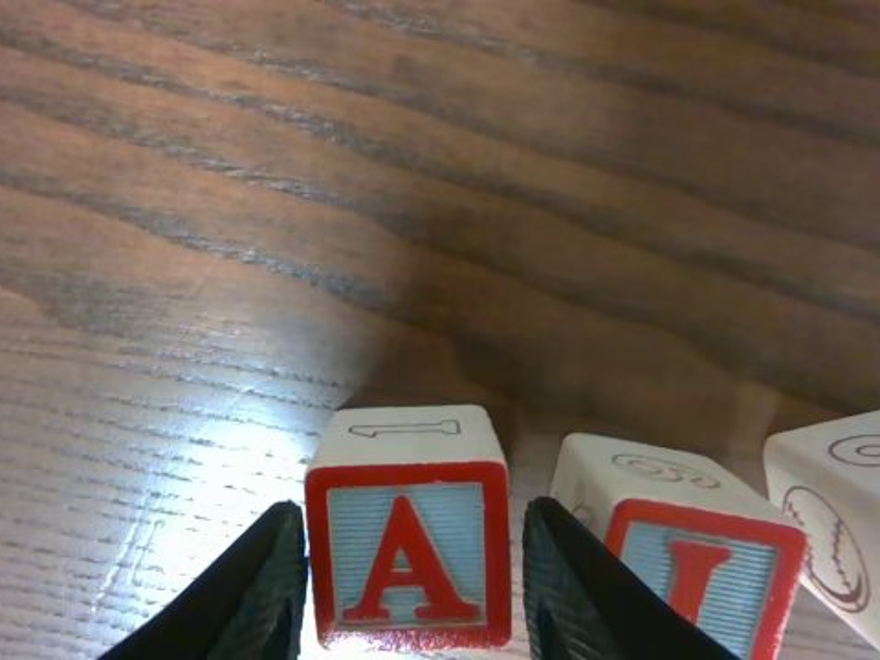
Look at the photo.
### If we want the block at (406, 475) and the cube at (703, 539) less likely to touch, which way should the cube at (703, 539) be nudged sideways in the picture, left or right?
Right.

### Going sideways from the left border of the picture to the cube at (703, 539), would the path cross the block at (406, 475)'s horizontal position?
Yes.

